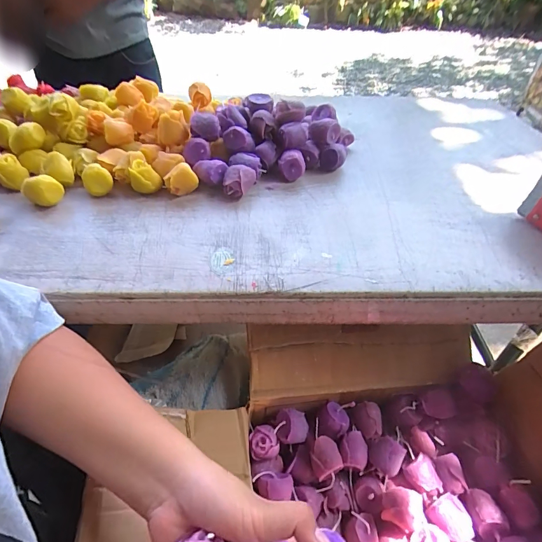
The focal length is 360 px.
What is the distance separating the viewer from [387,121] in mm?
684

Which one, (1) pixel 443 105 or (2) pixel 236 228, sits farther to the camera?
(1) pixel 443 105

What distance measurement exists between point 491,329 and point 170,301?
3.914 ft

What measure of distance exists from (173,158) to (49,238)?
0.581ft

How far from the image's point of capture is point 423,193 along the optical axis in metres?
0.491

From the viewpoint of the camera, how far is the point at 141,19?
3.521 feet

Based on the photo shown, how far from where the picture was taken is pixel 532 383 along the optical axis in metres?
0.415

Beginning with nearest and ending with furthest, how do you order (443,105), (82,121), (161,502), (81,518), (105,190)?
(161,502)
(81,518)
(105,190)
(82,121)
(443,105)

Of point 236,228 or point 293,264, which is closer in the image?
point 293,264

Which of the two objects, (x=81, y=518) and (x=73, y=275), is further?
(x=73, y=275)

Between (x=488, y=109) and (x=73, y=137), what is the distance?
2.714 ft

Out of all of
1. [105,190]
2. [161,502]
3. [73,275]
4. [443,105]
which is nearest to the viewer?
[161,502]

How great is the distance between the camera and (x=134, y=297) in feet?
1.168

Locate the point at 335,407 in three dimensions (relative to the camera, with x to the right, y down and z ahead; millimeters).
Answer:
(81, 172, 452)

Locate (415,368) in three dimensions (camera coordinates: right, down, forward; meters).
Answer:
(0.186, 0.125, 0.461)

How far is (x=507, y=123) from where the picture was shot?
0.692 metres

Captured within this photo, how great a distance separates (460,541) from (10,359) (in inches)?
18.15

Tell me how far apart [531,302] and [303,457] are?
1.010 feet

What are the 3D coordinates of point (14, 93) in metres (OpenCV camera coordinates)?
(-0.369, -0.255, 0.515)

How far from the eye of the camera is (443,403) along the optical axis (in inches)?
18.18

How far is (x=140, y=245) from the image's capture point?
39.6 cm

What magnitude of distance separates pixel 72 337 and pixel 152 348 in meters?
0.343

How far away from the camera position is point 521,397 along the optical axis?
1.384ft
